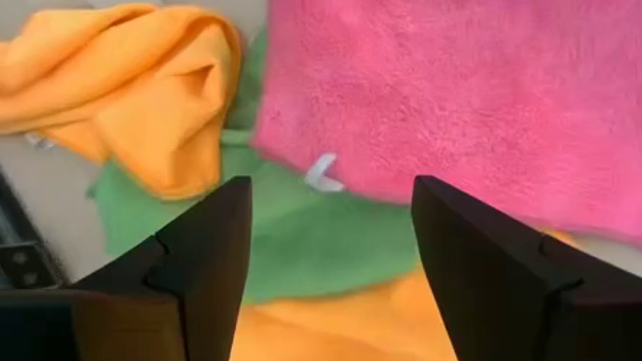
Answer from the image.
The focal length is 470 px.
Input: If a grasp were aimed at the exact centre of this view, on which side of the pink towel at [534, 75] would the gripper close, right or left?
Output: left
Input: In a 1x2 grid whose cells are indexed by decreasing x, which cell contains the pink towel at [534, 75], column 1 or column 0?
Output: column 0
